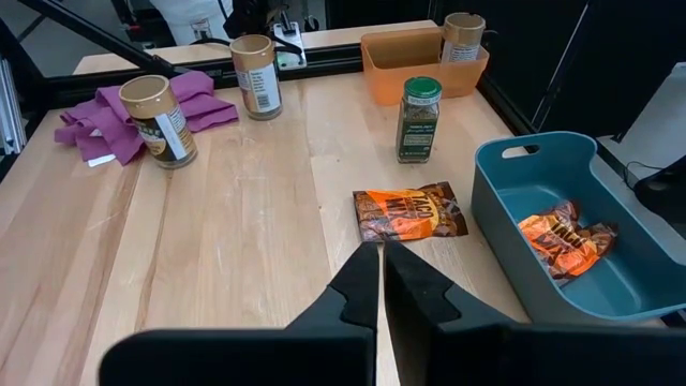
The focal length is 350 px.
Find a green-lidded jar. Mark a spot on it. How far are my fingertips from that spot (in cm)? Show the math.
Where the fingertips would meet: at (378, 253), depth ≈ 10.9 cm
Green-lidded jar: at (418, 121), depth ≈ 42.0 cm
Forward = object depth - fingertip depth = 42.0 - 10.9 = 31.1 cm
Right of the fingertips ≈ 7.9 cm
Down from the fingertips ≈ -10.7 cm
Distance = √(forward² + right² + down²) = √(31.1² + 7.9² + (-10.7)²) = 33.8 cm
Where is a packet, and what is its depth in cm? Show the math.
Pixel: (403, 214)
Edge pixels: (357, 218), (459, 208)
Size in pixels = √((459 - 357)² + (218 - 208)²) = 102 px
Physical size ≈ 12.3 cm
Depth = focal length · physical size / size in pixels = 350 · 12.3 / 102 = 42.2 cm
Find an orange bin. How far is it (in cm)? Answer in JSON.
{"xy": [401, 53], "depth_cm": 63.0}
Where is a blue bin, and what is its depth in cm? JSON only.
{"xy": [629, 290], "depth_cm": 33.8}
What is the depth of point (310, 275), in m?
0.363
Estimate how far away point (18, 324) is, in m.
0.331
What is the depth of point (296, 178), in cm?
45.9
